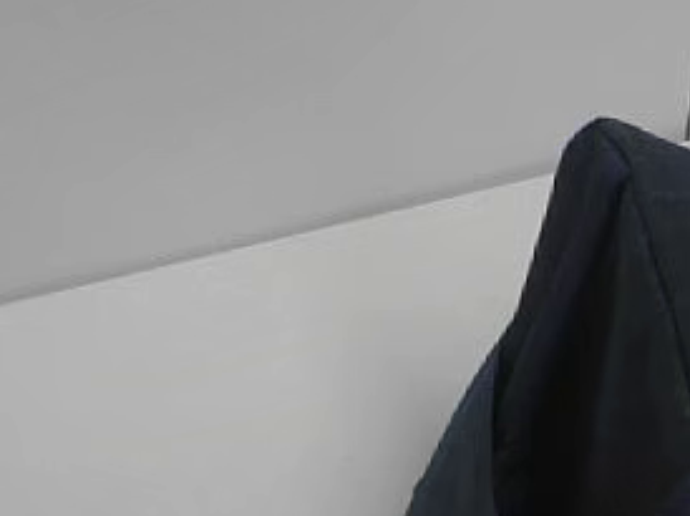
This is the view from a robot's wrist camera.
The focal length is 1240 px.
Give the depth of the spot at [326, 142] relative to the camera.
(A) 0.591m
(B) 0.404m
A
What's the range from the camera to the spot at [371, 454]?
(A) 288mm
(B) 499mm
B
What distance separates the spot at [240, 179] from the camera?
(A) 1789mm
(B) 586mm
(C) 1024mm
B
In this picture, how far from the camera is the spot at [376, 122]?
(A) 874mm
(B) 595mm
B
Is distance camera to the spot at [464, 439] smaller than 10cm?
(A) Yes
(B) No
B
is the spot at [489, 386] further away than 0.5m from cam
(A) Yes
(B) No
B
